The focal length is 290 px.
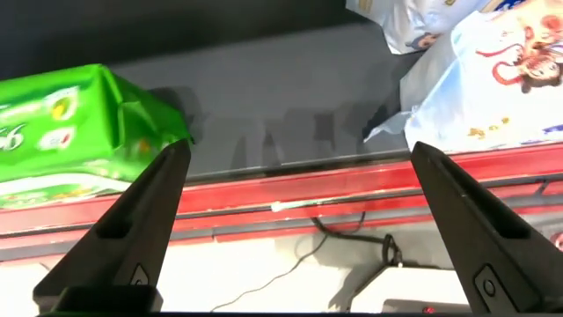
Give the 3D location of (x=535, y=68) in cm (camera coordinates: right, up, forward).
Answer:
(13.3, 4.9, 15.2)

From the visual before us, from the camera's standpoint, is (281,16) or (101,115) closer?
(101,115)

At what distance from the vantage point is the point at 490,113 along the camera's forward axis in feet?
0.52

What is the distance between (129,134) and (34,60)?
0.811 ft

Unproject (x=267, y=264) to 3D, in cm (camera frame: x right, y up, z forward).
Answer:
(-4.9, -39.0, 110.7)

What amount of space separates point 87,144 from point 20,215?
189mm

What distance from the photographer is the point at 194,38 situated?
0.998ft

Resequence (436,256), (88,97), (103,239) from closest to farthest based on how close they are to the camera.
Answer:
(103,239) < (88,97) < (436,256)

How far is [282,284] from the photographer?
1.10 m

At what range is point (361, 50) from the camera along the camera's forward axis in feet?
0.91

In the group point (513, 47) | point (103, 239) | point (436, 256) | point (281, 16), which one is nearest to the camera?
point (103, 239)

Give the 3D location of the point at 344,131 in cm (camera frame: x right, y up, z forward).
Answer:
(5.7, 2.7, 25.9)

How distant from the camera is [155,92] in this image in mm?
292

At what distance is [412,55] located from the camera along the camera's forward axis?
272 millimetres

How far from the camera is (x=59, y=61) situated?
31.9 cm

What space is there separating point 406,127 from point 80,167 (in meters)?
0.23

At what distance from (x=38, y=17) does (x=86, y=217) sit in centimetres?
24.5

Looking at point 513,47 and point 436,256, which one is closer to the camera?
point 513,47

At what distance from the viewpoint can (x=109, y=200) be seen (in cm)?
27.0

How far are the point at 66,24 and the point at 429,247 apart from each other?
3.962 ft

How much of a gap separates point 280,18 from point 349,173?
173mm

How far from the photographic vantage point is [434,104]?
178mm

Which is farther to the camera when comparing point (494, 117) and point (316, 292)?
point (316, 292)
